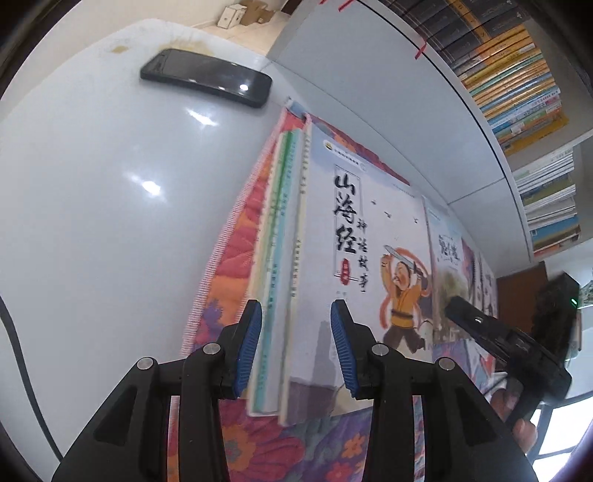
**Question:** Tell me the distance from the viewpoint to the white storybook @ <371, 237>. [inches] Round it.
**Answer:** Approx. 8 in.

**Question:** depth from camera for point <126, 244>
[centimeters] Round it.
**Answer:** Approx. 12 cm.

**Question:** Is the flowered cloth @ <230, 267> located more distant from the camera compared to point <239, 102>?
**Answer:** No.

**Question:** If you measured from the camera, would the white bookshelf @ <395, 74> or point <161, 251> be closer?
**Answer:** Point <161, 251>.

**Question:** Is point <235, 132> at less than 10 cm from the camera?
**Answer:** No.

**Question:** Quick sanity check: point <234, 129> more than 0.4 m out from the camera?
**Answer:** No.

